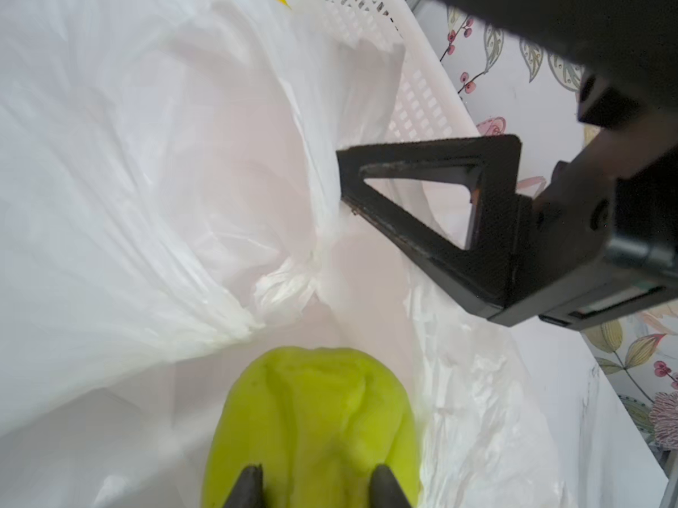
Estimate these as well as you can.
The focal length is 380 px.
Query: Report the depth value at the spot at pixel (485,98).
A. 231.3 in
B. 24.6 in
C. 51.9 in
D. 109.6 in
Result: B.
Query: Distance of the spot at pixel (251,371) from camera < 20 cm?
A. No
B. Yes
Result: B.
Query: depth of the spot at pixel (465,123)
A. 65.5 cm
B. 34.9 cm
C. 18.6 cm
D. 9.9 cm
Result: B.
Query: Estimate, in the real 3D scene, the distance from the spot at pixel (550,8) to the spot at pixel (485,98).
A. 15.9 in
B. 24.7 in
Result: B.
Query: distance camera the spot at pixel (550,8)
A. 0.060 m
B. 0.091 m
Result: A.
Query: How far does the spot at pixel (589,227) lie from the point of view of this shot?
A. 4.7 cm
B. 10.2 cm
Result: B.
